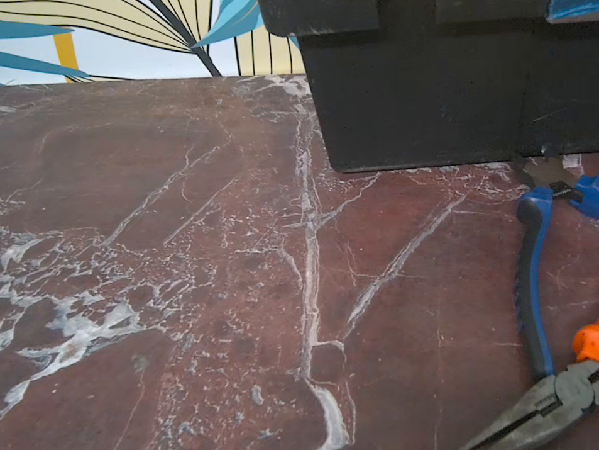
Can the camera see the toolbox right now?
Yep

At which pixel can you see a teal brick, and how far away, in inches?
Not found

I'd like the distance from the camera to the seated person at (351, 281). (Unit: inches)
No seated person visible

